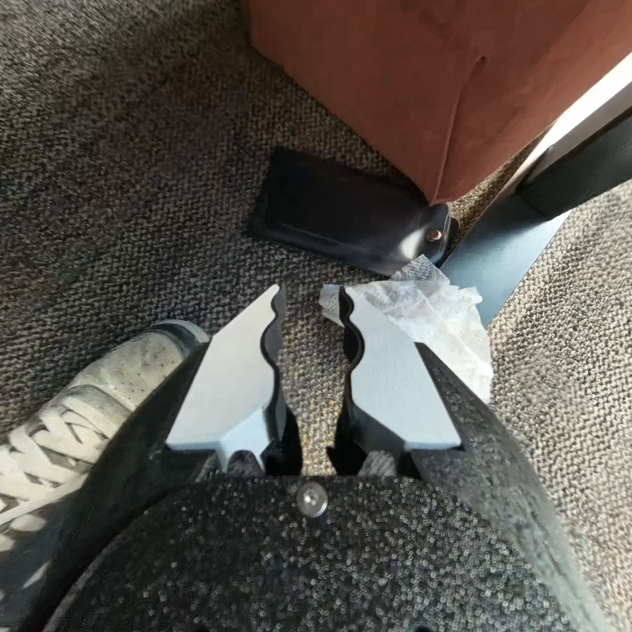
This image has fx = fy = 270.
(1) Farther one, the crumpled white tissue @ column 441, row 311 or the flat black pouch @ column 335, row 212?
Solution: flat black pouch
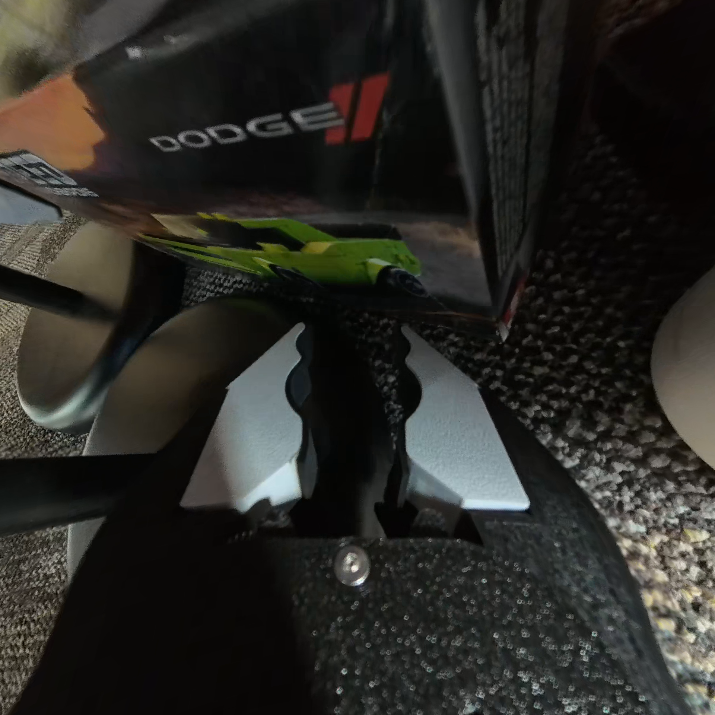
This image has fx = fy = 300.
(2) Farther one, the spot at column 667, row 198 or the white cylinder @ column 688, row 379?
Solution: spot at column 667, row 198
